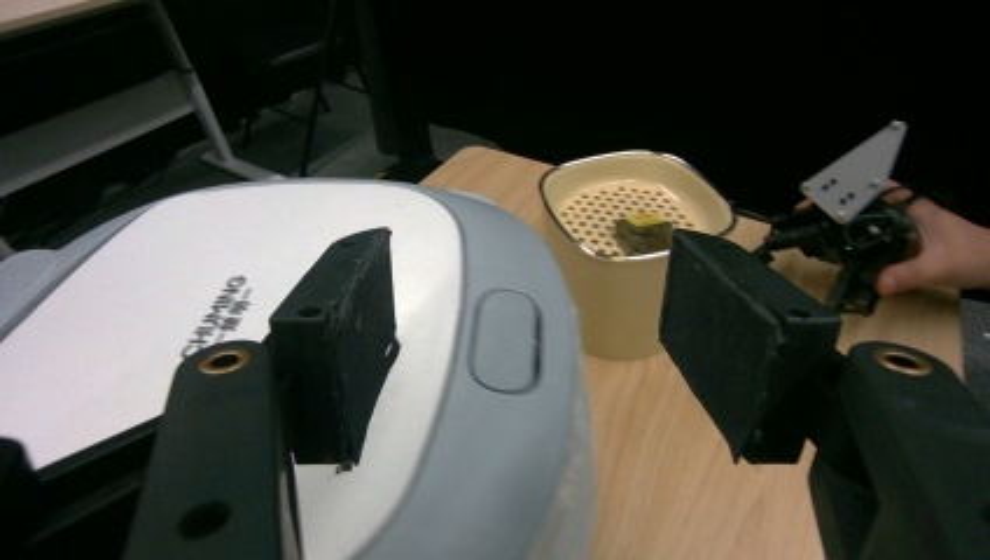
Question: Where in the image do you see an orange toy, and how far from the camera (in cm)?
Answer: no orange toy in this image

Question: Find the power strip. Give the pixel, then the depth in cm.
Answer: no power strip visible

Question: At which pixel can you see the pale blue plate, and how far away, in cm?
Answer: not in this picture

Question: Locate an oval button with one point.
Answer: 507,339

